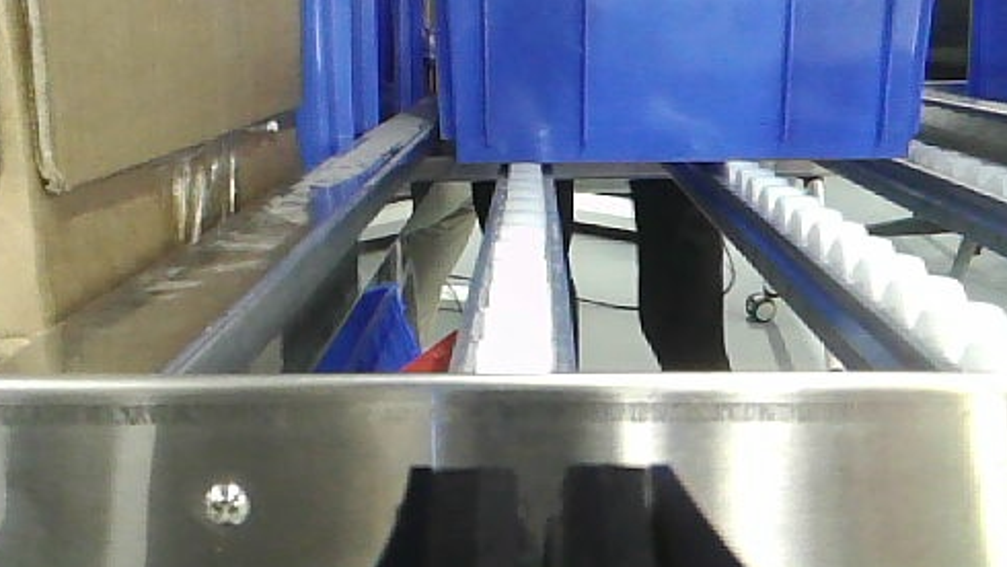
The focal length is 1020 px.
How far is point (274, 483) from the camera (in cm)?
21.7
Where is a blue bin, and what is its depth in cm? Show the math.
Pixel: (685, 17)
Edges: (436, 31), (929, 23)
Size in the image = √((929 - 436)² + (31 - 23)²) = 493 px
Real size ≈ 34.2 cm
Distance = focal length · real size / size in the image = 1020 · 34.2 / 493 = 70.8 cm
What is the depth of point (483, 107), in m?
0.727
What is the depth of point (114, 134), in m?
0.336
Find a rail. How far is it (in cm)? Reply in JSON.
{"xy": [860, 520], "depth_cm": 21.2}
